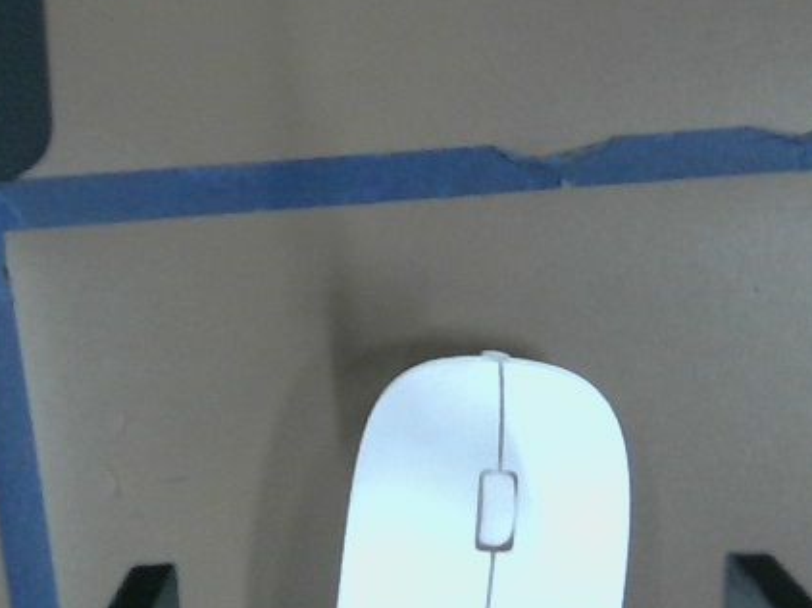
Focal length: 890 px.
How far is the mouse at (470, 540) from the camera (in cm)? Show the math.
True span ~ 5.5 cm
Edges: (347, 526), (626, 558)
Span in pixels = sqrt((626 - 347)**2 + (558 - 526)**2) = 281 px
Depth = focal length * true span / span in pixels = 890 * 5.5 / 281 = 17.4 cm
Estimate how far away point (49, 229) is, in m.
0.173
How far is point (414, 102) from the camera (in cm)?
17.4
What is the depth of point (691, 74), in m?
0.177
